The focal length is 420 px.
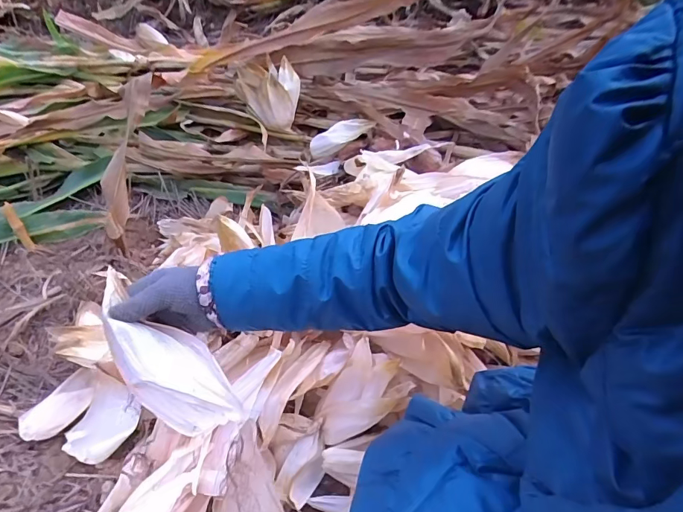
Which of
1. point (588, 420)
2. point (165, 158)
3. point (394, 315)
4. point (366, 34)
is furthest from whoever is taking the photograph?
point (366, 34)

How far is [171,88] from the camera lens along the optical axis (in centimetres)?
127.0

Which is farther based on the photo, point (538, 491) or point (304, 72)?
point (304, 72)

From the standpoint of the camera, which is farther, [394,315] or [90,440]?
[90,440]

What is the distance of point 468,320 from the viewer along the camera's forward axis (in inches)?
10.98

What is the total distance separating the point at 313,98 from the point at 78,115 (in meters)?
0.69

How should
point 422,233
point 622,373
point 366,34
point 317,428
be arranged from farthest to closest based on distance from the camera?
point 366,34 → point 317,428 → point 422,233 → point 622,373

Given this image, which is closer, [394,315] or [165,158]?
[394,315]

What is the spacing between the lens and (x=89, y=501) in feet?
2.01

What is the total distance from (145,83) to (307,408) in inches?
37.18

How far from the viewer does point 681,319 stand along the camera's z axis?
0.514 feet

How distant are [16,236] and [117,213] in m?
0.33

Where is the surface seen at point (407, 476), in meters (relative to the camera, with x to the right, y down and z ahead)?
(0.053, 0.178, 0.340)

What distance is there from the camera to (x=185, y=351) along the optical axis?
405mm

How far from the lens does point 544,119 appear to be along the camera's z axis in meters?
1.14

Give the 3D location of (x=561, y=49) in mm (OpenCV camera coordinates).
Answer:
(836, -791, 1655)

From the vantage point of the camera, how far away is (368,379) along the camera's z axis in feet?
1.84

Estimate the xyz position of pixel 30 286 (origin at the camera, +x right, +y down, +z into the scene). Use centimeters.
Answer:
(-74.0, 7.2, 94.0)

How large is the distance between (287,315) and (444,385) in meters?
0.28

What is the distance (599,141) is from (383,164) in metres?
0.78

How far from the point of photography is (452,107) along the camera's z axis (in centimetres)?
111.6

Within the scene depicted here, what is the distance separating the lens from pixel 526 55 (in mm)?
1742

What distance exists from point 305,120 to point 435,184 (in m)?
0.57
